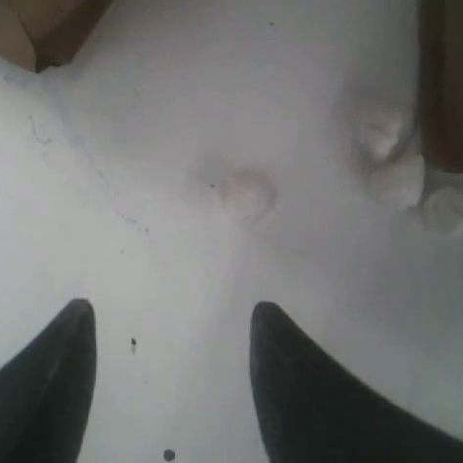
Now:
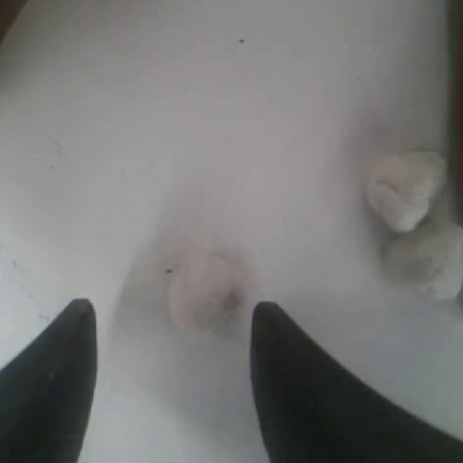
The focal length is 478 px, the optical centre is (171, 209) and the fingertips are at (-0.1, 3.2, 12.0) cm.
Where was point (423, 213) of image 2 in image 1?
[394, 143]
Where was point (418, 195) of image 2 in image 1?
[391, 132]
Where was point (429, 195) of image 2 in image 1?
[398, 131]
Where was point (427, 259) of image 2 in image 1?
[396, 179]
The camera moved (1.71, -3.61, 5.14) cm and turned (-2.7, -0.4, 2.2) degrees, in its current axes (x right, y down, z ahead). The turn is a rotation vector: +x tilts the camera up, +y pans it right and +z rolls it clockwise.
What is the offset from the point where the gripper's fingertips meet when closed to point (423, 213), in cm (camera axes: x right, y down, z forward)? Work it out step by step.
Same point in image 1: (394, 143)
Lens distortion: small
With the camera's turn undone = (394, 143) rotated by (2.7, 0.4, -2.2) degrees = (397, 111)
Shift in y = 111 - 213 = -102 px
Pixels from centre = 111 - 209 = -98 px
Depth = (focal length · move down - pixels from centre · move ahead) / shift = (478 · (-3.61) - (-98) · 5.14) / (-102) = (-1725.58 - (-503.72)) / (-102) = -1221.86 / (-102) = 12.0 cm
Right of the camera = (x - centre x) · depth / focal length = (423 - 171) · 12.0 / 478 = 6.3 cm
Down from the camera = (y - centre y) · depth / focal length = (213 - 209) · 12.0 / 478 = 0.1 cm
Offset = (right, down, depth) - fingertips = (6.3, 0.1, 12.0) - (-0.1, 3.2, 12.0) = (6.4, -3.1, 0.0) cm
If I closed now, would that point be between the fingertips? no
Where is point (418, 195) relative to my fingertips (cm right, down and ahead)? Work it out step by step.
Same point in image 1: (391, 132)
Lens distortion: small
With the camera's turn undone = (391, 132) rotated by (2.7, 0.4, -2.2) degrees = (394, 100)
Shift in y = 100 - 195 = -95 px
Pixels from centre = 100 - 209 = -109 px
Depth = (focal length · move down - pixels from centre · move ahead) / shift = (478 · (-3.61) - (-109) · 5.14) / (-95) = (-1725.58 - (-560.26)) / (-95) = -1165.32 / (-95) = 12.3 cm
Right of the camera = (x - centre x) · depth / focal length = (418 - 171) · 12.3 / 478 = 6.4 cm
Down from the camera = (y - centre y) · depth / focal length = (195 - 209) · 12.3 / 478 = -0.4 cm
Offset = (right, down, depth) - fingertips = (6.4, -0.4, 12.3) - (-0.1, 3.2, 12.0) = (6.5, -3.6, 0.3) cm
If I closed now, would that point be between the fingertips? no
